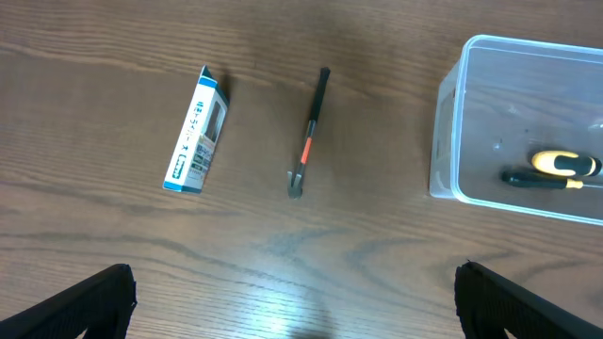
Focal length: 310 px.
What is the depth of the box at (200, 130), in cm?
35.4
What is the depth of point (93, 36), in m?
0.449
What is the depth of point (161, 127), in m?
0.425
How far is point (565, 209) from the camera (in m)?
0.393
